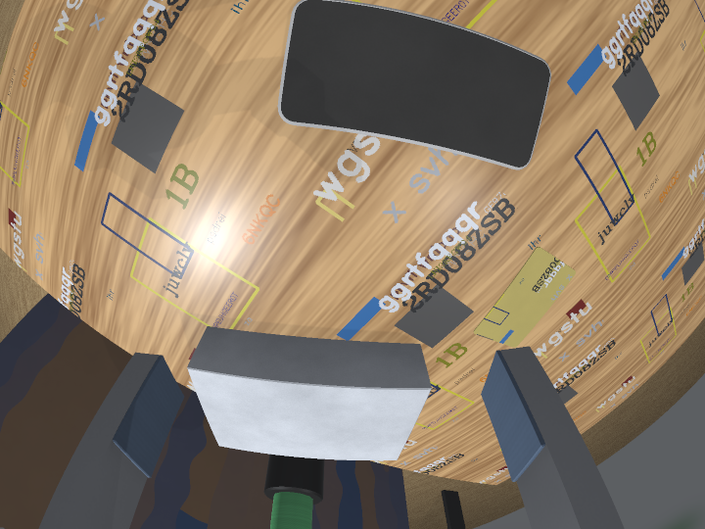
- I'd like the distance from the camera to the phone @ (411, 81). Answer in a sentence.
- It's 14.1 centimetres away.
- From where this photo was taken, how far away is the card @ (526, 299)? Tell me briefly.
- 22.1 centimetres from the camera.
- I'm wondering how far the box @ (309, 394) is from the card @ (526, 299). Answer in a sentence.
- The distance is about 17.7 centimetres.
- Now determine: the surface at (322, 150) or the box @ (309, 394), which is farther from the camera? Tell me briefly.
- The box @ (309, 394), by depth.
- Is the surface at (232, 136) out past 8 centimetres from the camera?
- yes
